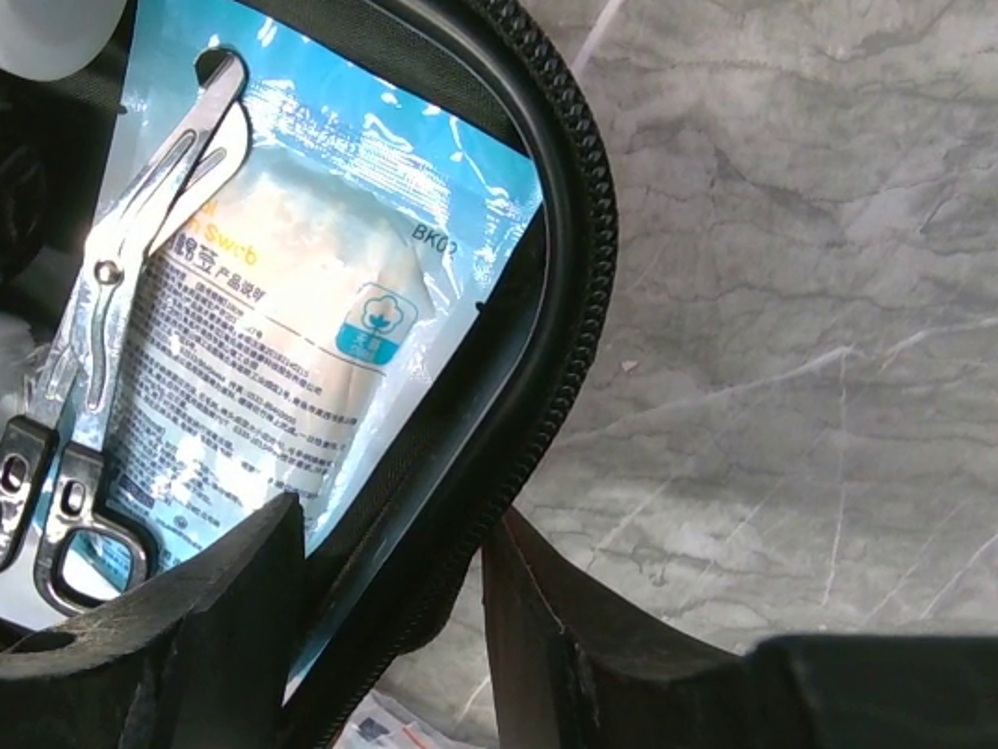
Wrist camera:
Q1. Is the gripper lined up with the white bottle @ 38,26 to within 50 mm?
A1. no

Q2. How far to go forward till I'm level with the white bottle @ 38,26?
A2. 6.1 cm forward.

